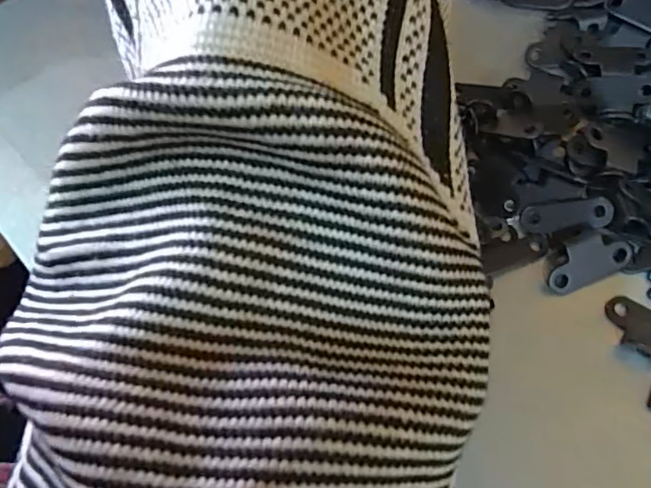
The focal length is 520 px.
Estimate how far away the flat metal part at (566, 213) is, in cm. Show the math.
Opposite edges: (518, 221), (614, 210)
Real size ≈ 3.3 cm
Apparent size = √((614 - 518)² + (221 - 210)²) = 97 px
Distance = focal length · real size / apparent size = 520 · 3.3 / 97 = 17.7 cm
